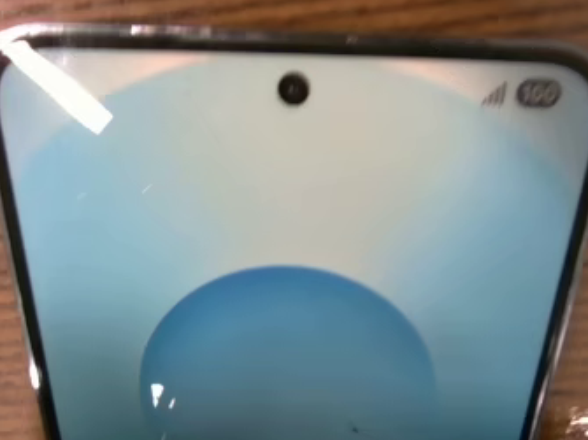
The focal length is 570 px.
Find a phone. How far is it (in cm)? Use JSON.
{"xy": [299, 200], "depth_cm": 7.4}
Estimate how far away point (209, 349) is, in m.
0.082
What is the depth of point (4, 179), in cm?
7.4
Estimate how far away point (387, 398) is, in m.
0.086
